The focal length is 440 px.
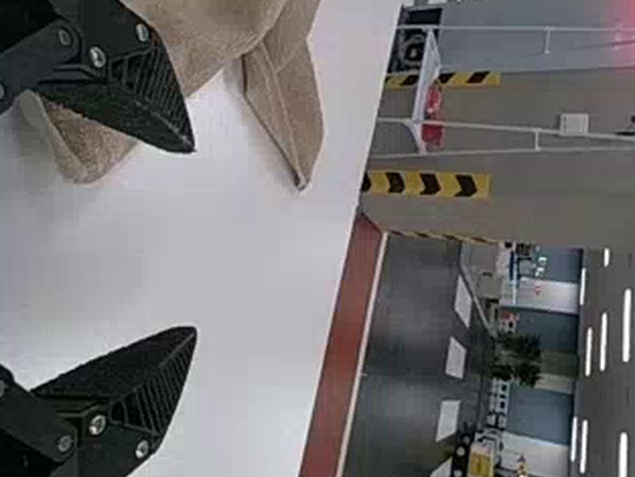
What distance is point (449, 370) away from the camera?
636.0 cm

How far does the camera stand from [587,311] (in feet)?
36.919

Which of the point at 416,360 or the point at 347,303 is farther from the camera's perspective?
the point at 416,360

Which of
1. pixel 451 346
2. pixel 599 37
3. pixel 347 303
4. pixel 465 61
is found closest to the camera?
pixel 599 37

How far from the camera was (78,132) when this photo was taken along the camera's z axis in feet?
0.795

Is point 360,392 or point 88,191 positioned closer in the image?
point 88,191

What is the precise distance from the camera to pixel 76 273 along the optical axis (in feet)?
0.846

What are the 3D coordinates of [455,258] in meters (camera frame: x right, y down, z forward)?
(1.991, 0.292, 6.192)

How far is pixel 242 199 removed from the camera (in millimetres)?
380

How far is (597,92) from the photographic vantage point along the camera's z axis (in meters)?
2.010

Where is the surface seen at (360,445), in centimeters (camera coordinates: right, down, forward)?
(31.0, 148.7, 313.9)

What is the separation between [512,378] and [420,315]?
1043.6cm

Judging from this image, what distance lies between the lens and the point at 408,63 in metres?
2.524

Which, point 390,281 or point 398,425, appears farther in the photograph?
point 398,425

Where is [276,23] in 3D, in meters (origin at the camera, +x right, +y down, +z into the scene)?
(-0.032, -0.176, 0.362)

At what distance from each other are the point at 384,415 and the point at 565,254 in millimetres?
11081

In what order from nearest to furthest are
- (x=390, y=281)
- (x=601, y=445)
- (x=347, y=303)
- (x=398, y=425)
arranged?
(x=347, y=303)
(x=390, y=281)
(x=398, y=425)
(x=601, y=445)

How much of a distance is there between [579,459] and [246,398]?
12.763 m

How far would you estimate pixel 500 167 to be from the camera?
2089 mm

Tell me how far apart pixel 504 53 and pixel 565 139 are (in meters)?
0.647

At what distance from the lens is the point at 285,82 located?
16.02 inches

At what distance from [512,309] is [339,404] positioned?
11.986m

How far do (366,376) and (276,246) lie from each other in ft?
9.569
